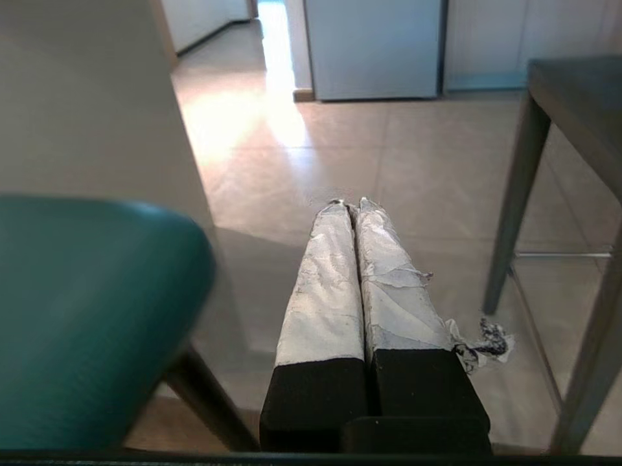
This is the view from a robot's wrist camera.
[request] The teal stool near (26, 323) or pixel (186, 153): which one is farther away from the camera?
[reply] pixel (186, 153)
[request] Give me the range from the camera to pixel (449, 269). A rough figure will do.
[reply] 110 centimetres
[request] Which is closer to where the photo was taken from, pixel (76, 164) or pixel (184, 208)?
[reply] pixel (76, 164)
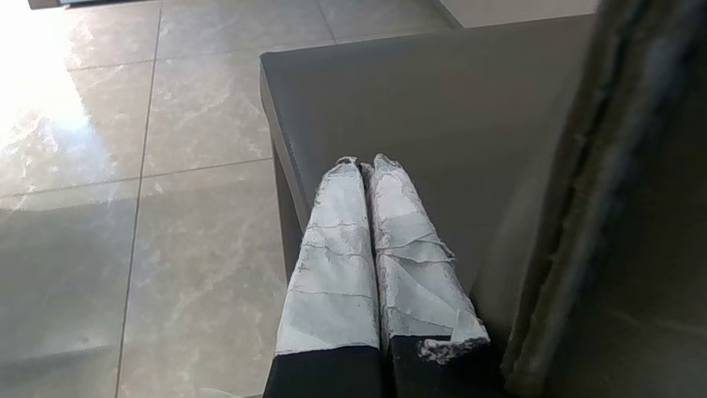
[request] Pixel (424, 15) or pixel (141, 384): which one is farther away from the camera?
[reply] pixel (424, 15)
[request] Give me the range from the camera to pixel (69, 108). A rough figure will do.
[reply] 123 centimetres
[request] Which is closer to where the photo was taken from, pixel (258, 18) or pixel (114, 388)?
[reply] pixel (114, 388)
